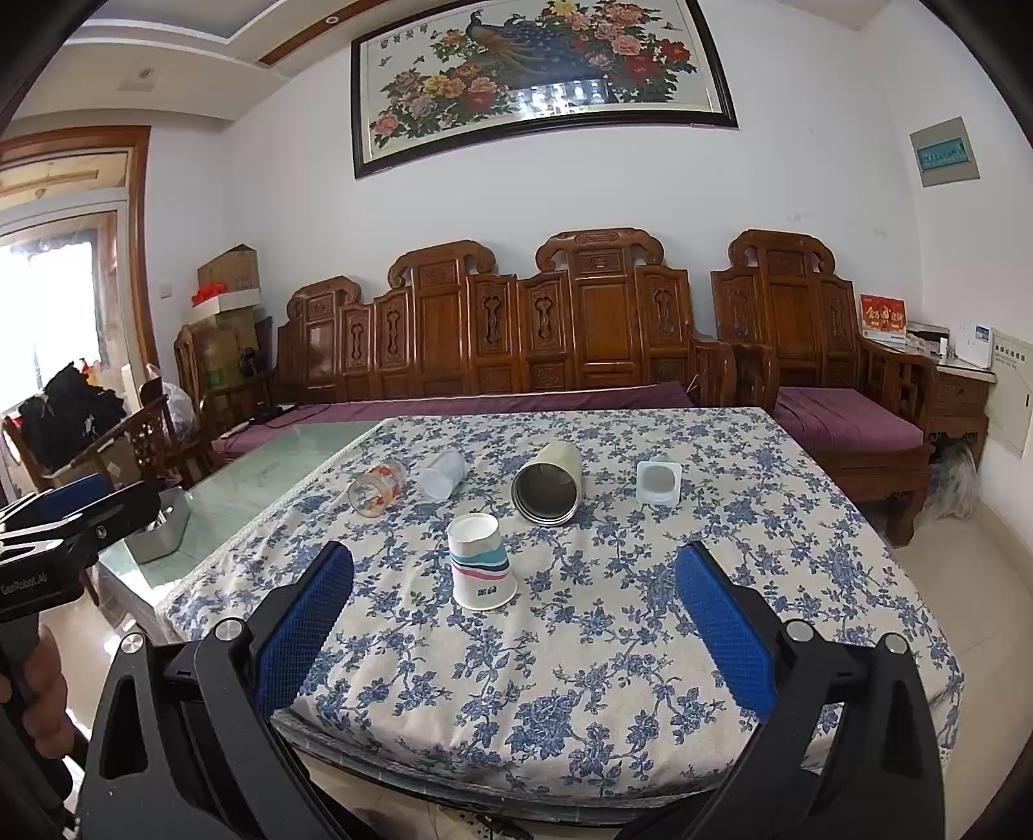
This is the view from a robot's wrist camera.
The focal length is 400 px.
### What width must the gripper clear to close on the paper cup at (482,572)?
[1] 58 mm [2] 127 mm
1

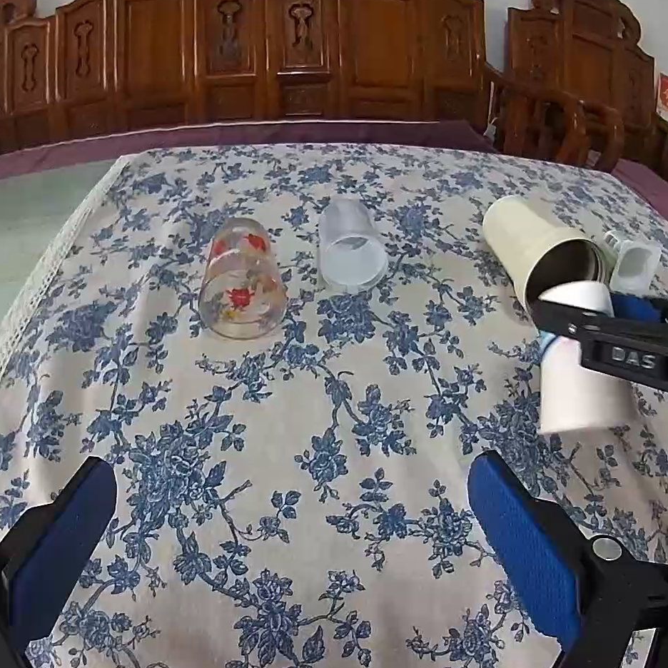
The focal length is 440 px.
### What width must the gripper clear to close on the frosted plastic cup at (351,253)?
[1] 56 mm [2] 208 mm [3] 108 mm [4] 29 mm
1

